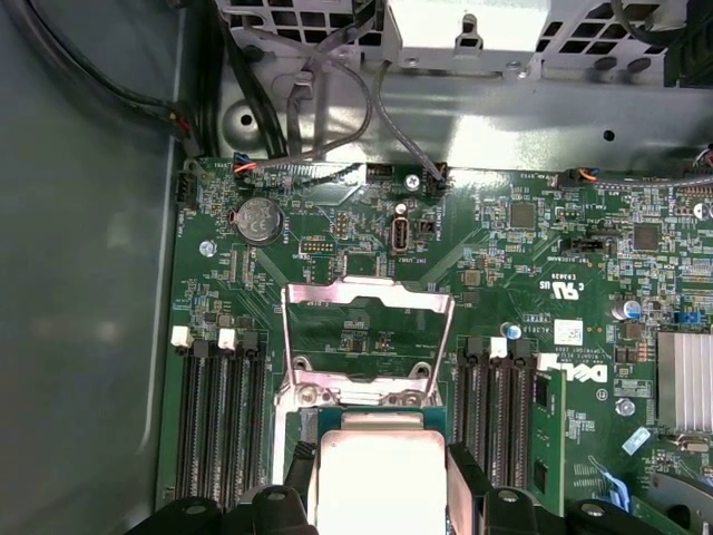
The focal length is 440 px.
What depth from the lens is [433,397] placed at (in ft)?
0.634

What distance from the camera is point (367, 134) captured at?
224mm

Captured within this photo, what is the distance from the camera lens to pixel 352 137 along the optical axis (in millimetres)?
193

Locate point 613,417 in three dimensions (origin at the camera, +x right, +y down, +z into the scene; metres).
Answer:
(0.116, 0.066, 0.198)

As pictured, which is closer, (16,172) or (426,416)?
(16,172)

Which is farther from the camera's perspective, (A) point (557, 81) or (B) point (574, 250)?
(A) point (557, 81)

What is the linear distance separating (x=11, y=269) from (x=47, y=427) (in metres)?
0.051

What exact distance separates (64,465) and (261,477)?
8.3 centimetres

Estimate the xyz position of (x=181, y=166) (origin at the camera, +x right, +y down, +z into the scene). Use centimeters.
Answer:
(-8.4, -5.1, 20.9)

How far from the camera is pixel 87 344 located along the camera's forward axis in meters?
0.150

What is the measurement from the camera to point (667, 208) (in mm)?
205

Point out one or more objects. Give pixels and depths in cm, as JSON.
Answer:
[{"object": "green motherboard", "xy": [513, 256], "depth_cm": 20.5}, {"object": "cpu cover", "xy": [368, 292], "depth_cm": 15.5}]

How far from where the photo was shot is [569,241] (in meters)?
0.197

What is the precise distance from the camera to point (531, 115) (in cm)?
22.4

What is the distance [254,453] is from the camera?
0.650ft

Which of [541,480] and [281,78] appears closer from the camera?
[541,480]

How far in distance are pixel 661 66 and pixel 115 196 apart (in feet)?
0.860
